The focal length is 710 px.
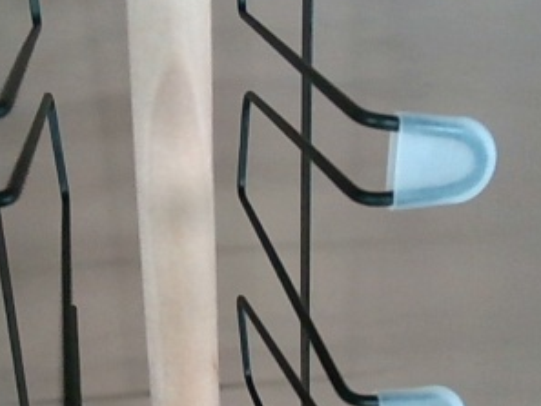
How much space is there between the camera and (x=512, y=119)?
392mm

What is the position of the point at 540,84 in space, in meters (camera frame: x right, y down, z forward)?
(0.144, -0.063, 0.388)

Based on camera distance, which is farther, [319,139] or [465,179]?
[319,139]

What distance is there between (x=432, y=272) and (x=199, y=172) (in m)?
0.321

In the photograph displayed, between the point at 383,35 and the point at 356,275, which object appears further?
the point at 356,275

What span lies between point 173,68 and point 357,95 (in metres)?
0.271

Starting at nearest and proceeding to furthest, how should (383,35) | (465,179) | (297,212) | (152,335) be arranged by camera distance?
(152,335) < (465,179) < (383,35) < (297,212)

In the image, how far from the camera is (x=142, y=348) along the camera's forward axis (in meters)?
0.407

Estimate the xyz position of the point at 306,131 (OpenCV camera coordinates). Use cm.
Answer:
(1.9, -3.7, 37.3)

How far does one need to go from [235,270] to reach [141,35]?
29.3 cm

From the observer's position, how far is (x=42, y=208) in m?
0.369

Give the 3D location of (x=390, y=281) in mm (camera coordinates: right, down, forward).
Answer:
(70, 46, 416)

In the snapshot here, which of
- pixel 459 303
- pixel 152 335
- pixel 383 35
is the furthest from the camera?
pixel 459 303

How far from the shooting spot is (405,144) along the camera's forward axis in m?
0.151

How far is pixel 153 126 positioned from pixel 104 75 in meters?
0.249

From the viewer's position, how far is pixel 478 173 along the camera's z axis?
159 millimetres

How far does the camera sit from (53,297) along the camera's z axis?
0.387m

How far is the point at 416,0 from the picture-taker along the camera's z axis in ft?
1.190

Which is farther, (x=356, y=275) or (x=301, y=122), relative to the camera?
(x=356, y=275)

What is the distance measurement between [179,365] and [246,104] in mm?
250

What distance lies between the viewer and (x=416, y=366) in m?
0.440

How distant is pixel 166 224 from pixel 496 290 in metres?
0.349

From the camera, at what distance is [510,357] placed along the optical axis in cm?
44.9
